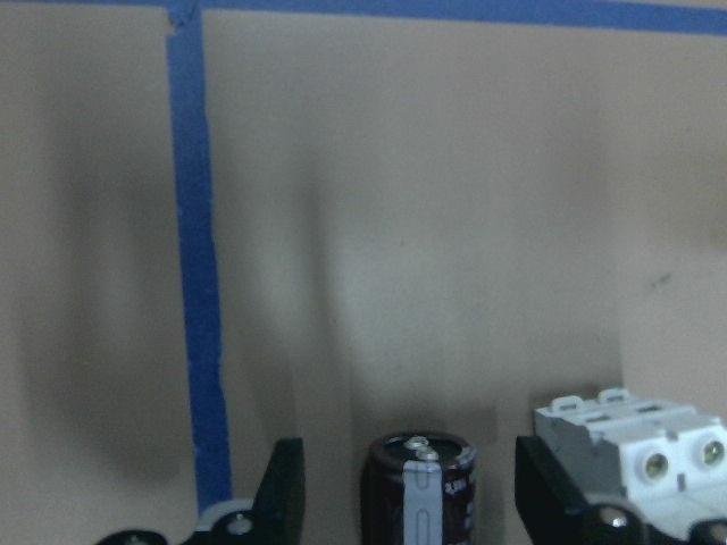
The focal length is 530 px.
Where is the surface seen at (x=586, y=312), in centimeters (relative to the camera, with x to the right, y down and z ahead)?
(7.5, 1.4, 17.9)

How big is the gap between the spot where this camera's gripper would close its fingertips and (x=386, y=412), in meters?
0.016

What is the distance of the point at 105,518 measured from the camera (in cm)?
14.7

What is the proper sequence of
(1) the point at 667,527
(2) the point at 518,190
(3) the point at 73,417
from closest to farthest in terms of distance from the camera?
(1) the point at 667,527, (3) the point at 73,417, (2) the point at 518,190

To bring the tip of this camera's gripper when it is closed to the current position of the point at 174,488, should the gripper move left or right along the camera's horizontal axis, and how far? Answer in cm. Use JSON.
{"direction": "left", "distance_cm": 6.8}

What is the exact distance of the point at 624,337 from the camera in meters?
0.183

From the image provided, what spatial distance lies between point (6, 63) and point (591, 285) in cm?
18.8

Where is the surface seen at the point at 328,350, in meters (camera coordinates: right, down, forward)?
(-0.012, 0.024, 0.160)

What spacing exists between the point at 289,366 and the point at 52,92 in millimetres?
101

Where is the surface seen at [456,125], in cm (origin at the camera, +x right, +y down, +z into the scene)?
(2.8, -4.7, 16.9)

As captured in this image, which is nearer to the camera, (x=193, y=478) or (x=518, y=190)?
(x=193, y=478)

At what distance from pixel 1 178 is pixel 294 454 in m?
0.108

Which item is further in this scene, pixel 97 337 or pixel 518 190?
pixel 518 190

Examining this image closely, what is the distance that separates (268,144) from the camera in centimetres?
15.6

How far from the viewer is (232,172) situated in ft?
0.504

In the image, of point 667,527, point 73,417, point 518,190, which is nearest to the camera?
point 667,527

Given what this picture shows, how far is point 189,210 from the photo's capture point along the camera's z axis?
5.95 inches

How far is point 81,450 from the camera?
0.146 metres

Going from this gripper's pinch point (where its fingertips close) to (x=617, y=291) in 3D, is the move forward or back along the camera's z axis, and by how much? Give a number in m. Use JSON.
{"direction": "forward", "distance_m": 0.021}

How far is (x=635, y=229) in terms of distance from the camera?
0.183 meters

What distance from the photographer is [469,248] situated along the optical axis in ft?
0.557

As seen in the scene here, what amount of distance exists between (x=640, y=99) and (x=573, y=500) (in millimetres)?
139

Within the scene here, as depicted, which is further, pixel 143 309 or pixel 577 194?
pixel 577 194

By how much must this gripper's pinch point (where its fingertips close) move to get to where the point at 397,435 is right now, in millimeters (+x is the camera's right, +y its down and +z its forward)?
(-3, -8, 2)

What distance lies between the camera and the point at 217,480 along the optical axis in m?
0.154

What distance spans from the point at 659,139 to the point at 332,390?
14.3cm

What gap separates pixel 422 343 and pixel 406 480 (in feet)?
0.145
